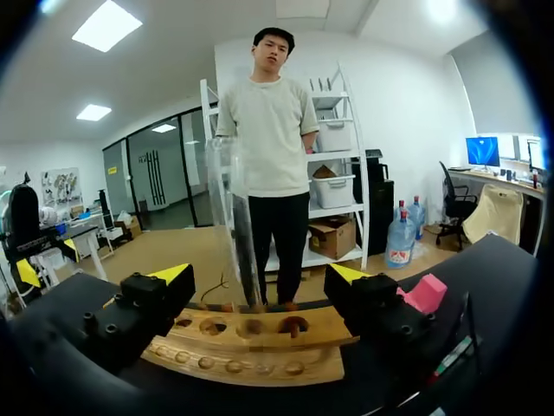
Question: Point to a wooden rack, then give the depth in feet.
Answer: 252,347, 0.3 feet

